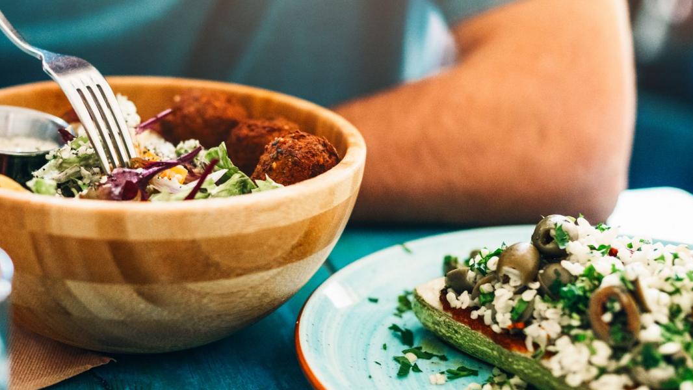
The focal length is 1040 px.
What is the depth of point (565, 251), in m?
0.479
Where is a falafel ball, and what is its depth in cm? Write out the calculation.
Pixel: (202, 117)
Edges: (160, 124), (246, 110)
Size in the image = √((246 − 160)² + (124 − 110)²) = 87 px
Physical size ≈ 4.9 cm
Depth = focal length × physical size ÷ size in the image = 1040 × 4.9 ÷ 87 = 58.6 cm
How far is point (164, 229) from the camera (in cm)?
42.3
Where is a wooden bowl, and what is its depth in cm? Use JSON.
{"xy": [148, 239], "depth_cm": 42.4}
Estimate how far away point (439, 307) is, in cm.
49.9
